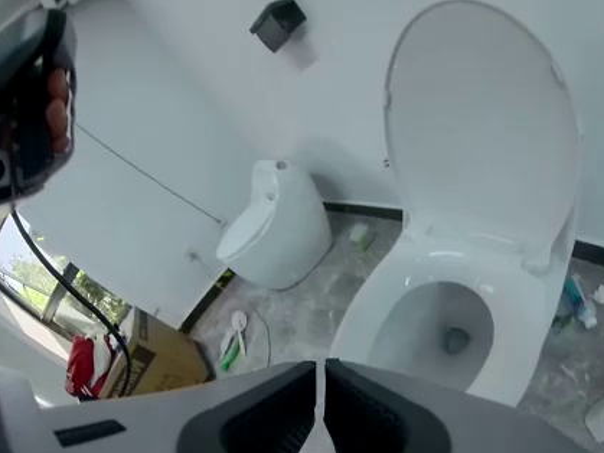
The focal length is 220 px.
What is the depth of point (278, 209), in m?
0.98
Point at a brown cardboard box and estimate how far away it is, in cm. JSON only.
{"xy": [167, 361], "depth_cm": 89.4}
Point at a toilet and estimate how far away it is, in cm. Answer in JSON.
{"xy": [280, 235], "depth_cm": 102.8}
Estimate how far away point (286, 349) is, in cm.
99.6
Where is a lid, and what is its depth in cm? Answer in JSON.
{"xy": [482, 126], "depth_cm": 27.9}
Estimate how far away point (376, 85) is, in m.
0.62
